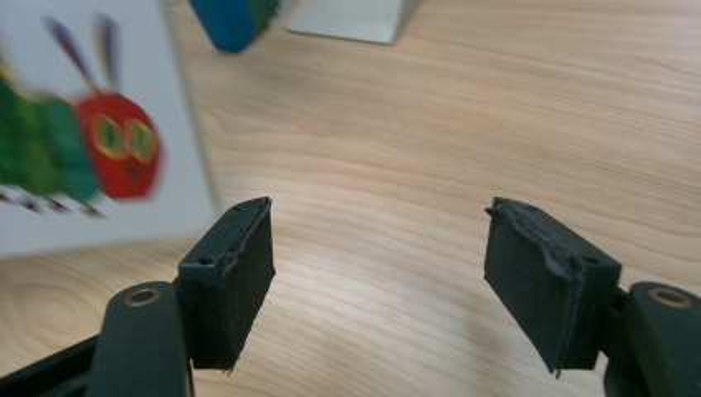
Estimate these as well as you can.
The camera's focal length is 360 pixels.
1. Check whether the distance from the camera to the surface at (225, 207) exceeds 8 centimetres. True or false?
True.
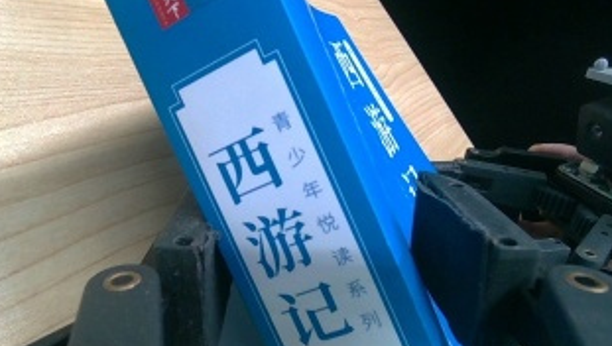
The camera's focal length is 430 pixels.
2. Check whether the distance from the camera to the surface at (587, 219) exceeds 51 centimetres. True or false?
False.
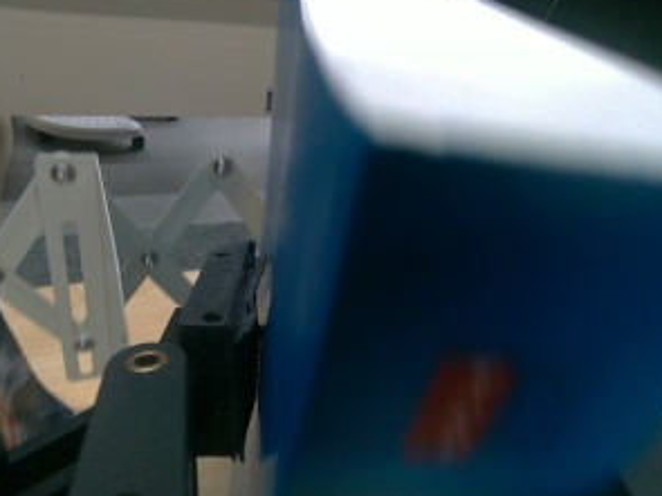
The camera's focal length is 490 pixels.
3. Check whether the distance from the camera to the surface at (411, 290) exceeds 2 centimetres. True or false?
True.
